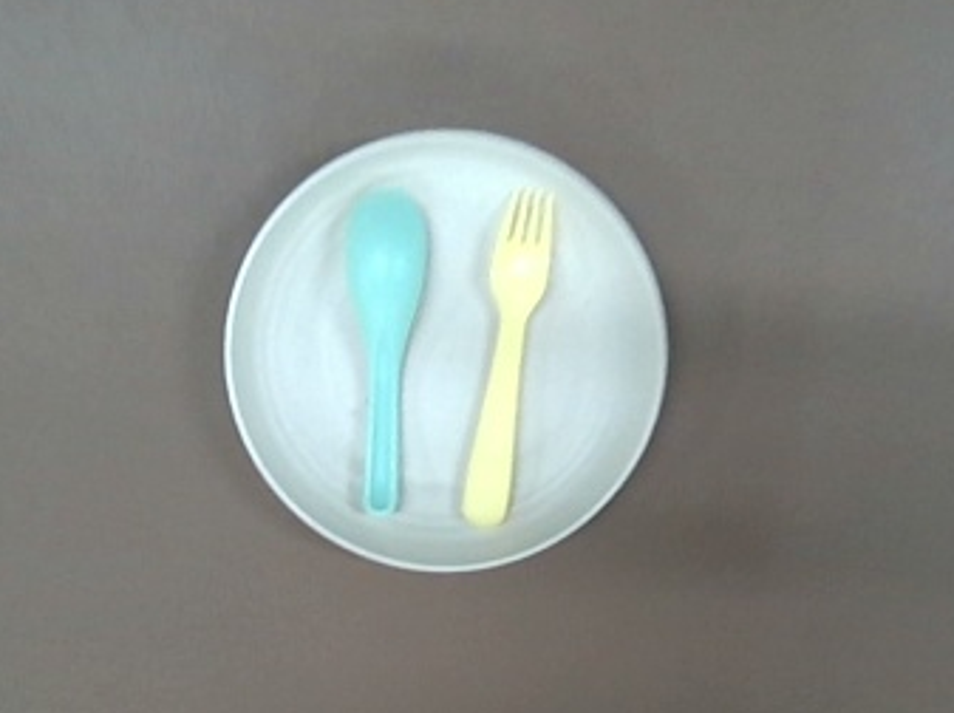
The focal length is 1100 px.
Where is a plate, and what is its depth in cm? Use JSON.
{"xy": [590, 363], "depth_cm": 51.3}
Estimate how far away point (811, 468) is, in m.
0.547
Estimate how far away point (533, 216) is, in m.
0.488
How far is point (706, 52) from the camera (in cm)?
48.6
